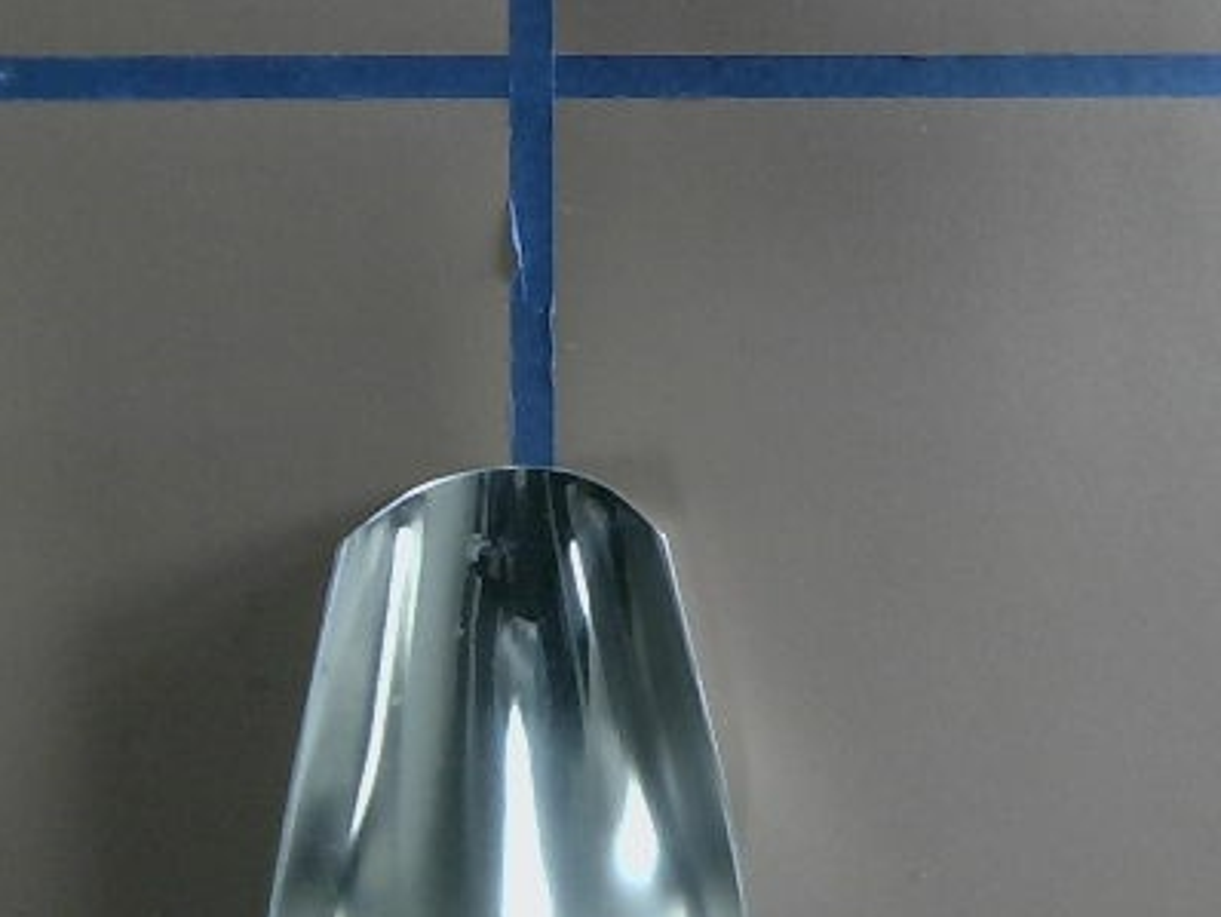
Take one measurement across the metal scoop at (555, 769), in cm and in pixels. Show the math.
Physical span ≈ 8.9 cm
Edges: (296, 769), (719, 769)
Span in the image = 719 - 296 = 423 px
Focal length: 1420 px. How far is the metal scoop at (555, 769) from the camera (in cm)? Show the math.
Distance from the camera = focal length × physical span / span in the image = 1420 × 8.9 / 423 = 29.9 cm
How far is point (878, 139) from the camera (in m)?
0.329
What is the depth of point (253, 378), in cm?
32.3
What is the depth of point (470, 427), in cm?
32.5
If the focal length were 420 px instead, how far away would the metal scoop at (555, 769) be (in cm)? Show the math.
Distance from the camera = focal length × physical span / span in the image = 420 × 8.9 / 423 = 8.8 cm
